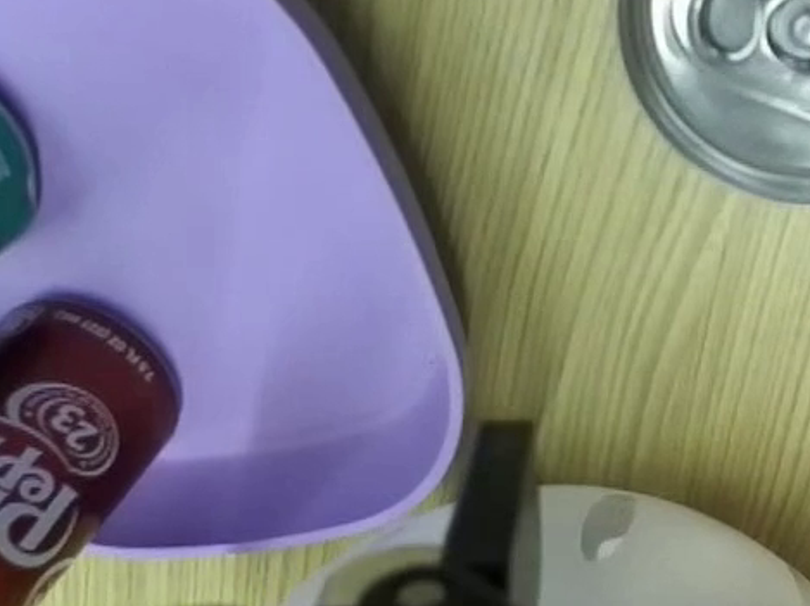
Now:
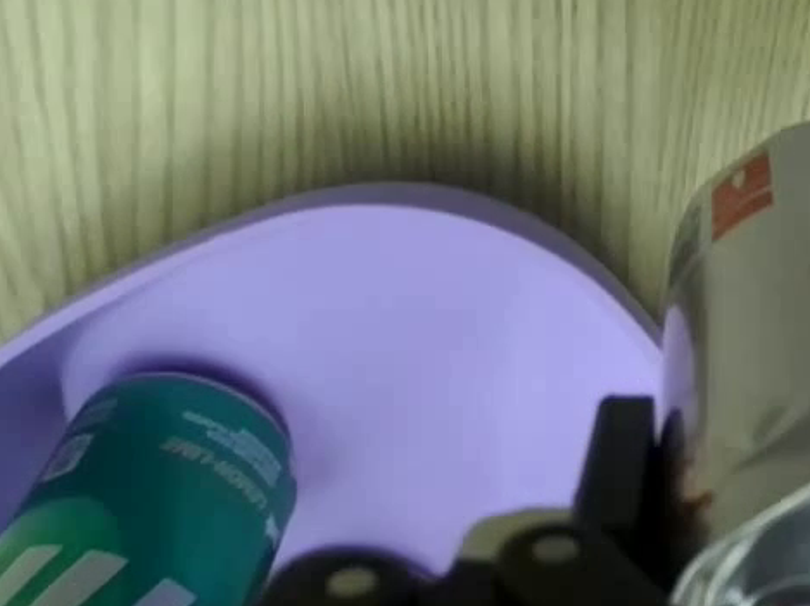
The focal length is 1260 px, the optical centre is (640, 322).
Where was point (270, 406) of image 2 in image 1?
[19, 116]
